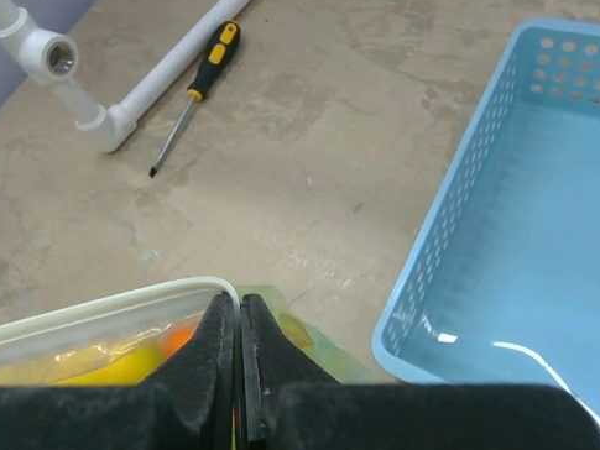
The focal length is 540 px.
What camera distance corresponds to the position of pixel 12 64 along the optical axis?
0.664 meters

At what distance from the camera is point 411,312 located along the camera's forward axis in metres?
0.384

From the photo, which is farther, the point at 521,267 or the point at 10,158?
the point at 10,158

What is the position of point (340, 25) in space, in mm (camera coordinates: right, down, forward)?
(43, -215, 581)

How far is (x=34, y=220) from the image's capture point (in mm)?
534

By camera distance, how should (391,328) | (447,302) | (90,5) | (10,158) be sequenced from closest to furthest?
(391,328)
(447,302)
(10,158)
(90,5)

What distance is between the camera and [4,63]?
2.145 feet

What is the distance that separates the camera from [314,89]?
0.544 meters

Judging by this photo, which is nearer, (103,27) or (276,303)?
(276,303)

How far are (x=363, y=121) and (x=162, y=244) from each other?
219mm

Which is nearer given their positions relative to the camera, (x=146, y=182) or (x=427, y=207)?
(x=427, y=207)

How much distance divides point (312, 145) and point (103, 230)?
0.219 meters

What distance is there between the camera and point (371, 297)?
1.401 feet

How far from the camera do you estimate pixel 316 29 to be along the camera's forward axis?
586mm

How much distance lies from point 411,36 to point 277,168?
0.198 metres

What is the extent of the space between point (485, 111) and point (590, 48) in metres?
0.097

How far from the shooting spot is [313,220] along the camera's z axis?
0.471 metres

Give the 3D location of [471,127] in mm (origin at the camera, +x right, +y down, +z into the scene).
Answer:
(118, -67, 384)

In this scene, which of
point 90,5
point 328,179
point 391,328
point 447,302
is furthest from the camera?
point 90,5

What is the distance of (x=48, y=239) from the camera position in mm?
517

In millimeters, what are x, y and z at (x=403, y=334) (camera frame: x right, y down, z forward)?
(71, 75, 381)

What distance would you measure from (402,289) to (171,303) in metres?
0.212

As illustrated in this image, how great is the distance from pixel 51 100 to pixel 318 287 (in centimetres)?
41.4
